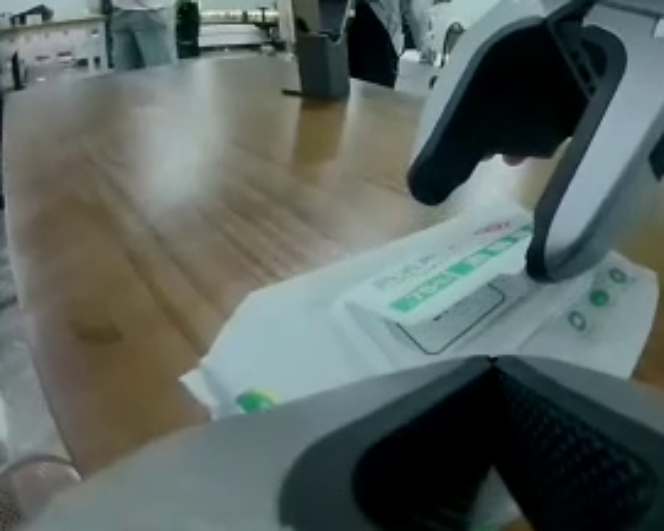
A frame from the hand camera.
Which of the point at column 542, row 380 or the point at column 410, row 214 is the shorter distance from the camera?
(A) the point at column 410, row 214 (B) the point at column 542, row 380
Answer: B
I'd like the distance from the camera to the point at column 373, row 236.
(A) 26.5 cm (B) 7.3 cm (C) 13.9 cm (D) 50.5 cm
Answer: A
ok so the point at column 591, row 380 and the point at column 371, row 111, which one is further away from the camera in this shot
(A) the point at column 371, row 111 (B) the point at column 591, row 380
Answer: A
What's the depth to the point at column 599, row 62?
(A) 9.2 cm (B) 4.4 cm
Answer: A
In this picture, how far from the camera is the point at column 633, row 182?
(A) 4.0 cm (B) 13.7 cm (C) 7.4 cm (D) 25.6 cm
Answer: C
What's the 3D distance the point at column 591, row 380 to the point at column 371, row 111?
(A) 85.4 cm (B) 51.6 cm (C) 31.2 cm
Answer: B
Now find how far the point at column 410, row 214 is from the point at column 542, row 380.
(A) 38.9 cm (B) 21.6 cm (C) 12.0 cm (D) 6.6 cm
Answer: B
